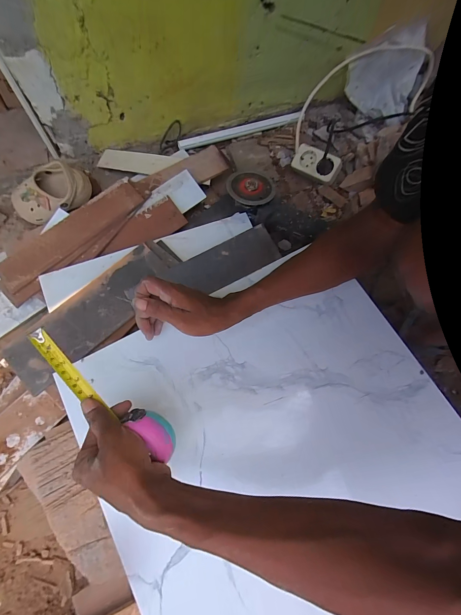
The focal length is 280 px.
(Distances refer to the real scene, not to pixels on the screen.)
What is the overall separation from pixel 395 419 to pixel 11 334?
2.224 ft

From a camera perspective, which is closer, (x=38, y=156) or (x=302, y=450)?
(x=302, y=450)

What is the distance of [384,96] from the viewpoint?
690mm

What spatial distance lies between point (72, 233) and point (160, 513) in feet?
1.616

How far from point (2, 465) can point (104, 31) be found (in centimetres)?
73.4

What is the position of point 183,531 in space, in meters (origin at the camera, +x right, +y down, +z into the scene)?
(-0.038, 0.182, 0.227)

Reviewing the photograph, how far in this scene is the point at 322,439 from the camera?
0.400 meters

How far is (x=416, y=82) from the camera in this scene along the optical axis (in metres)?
0.657

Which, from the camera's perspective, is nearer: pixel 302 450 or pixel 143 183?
pixel 302 450

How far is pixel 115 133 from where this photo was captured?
0.632m

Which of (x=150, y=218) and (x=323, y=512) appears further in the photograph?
(x=150, y=218)

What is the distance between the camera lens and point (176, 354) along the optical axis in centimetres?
42.8

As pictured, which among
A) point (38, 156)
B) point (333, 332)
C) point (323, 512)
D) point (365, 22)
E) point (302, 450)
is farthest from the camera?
point (38, 156)

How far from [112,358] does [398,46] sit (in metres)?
0.864

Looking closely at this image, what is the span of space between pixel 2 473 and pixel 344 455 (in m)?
0.538

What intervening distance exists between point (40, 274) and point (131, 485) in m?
0.437

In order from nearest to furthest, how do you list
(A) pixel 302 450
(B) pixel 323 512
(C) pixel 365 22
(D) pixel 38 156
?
1. (B) pixel 323 512
2. (A) pixel 302 450
3. (C) pixel 365 22
4. (D) pixel 38 156

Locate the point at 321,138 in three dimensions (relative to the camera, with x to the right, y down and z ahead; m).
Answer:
(0.237, -0.437, 0.722)

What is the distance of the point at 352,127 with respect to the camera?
0.726 m

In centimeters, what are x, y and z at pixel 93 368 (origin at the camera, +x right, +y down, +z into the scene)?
(-20.5, 9.1, 41.7)

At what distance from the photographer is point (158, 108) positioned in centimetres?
60.9

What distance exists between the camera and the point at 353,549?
0.662 feet

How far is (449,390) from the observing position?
51.8 centimetres
